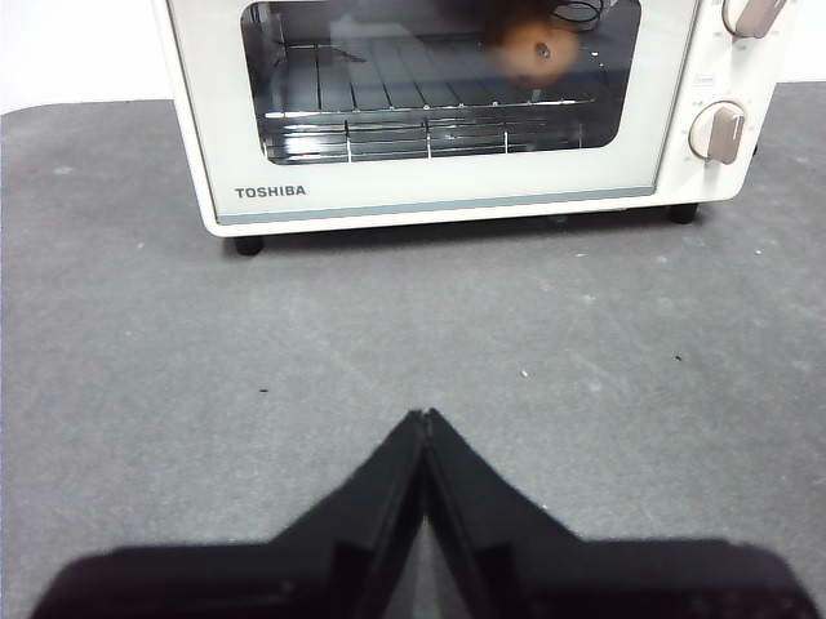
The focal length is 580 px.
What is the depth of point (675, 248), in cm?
40.9
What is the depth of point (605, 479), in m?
0.249
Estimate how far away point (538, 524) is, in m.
0.082
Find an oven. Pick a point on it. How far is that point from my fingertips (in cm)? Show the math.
Where the fingertips would meet: pixel (427, 451), depth ≈ 12.3 cm
Oven: pixel (302, 142), depth ≈ 34.6 cm
Forward = object depth − fingertip depth = 34.6 − 12.3 = 22.3 cm
Right of the fingertips ≈ -7.2 cm
Down from the fingertips ≈ -12.9 cm
Distance = √(forward² + right² + down²) = √(22.3² + (-7.2)² + (-12.9)²) = 26.7 cm
